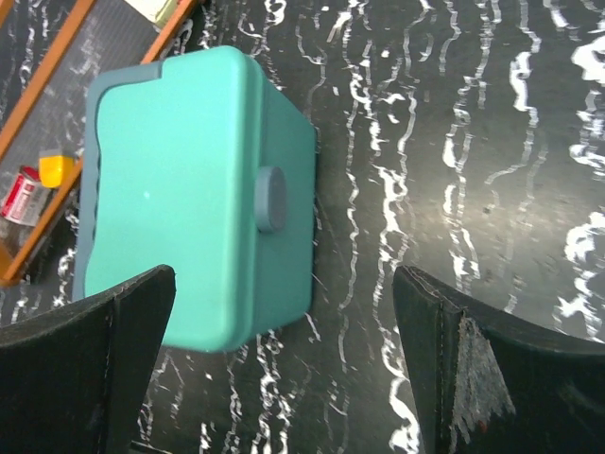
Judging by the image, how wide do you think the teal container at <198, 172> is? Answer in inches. About 7.8 inches across.
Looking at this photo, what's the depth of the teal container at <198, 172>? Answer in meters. That's 0.252 meters.
